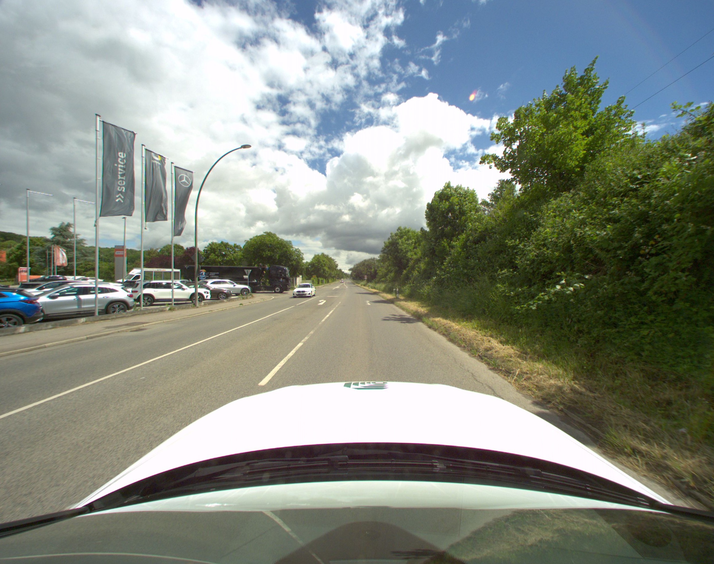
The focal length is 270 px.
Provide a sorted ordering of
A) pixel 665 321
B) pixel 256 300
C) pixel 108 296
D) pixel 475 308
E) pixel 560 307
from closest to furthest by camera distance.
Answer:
1. pixel 665 321
2. pixel 560 307
3. pixel 475 308
4. pixel 108 296
5. pixel 256 300

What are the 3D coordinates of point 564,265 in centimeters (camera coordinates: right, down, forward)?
(495, -35, 653)

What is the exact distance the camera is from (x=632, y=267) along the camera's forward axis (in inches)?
188

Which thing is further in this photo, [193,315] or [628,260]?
[193,315]

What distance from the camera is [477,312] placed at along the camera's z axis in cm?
965

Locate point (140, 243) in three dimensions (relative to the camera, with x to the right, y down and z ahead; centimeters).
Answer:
(-1209, -198, 1455)

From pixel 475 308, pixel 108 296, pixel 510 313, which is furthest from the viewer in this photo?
pixel 108 296

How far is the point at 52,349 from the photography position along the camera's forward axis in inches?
258

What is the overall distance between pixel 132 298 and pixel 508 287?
56.4 ft

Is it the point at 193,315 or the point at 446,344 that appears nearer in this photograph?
the point at 446,344

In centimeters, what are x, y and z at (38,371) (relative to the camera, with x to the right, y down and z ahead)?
(-588, 164, 487)

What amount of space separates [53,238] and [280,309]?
7175 cm

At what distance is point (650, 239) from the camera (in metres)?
4.64

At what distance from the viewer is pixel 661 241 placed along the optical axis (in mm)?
3750

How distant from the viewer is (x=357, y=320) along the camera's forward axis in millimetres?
10261

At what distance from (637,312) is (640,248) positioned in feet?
3.48

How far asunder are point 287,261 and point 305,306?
32.0 meters

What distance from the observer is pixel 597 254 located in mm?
5198

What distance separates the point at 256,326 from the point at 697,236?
10207mm

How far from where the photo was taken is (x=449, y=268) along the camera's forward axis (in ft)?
49.2

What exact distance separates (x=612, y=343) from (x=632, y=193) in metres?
2.83

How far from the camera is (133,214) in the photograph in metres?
13.2
